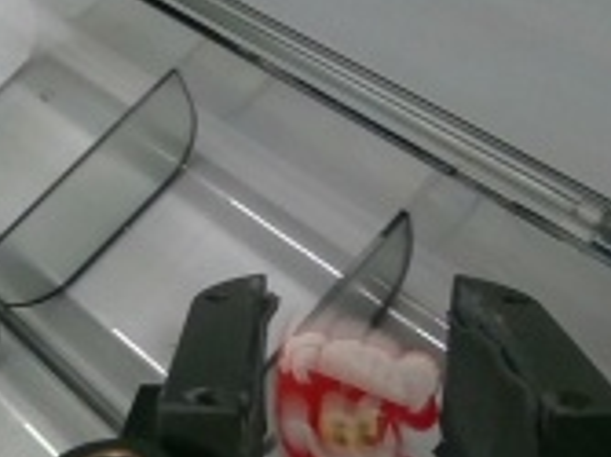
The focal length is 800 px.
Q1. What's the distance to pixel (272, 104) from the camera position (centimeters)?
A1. about 18.7 centimeters

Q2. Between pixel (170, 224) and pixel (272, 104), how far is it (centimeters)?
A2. about 3.8 centimeters

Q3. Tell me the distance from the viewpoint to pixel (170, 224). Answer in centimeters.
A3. about 17.5 centimeters

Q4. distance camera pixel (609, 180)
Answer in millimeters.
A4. about 162 millimeters

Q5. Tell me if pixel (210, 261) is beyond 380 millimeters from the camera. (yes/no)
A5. no

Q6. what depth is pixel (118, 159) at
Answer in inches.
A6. about 6.4 inches

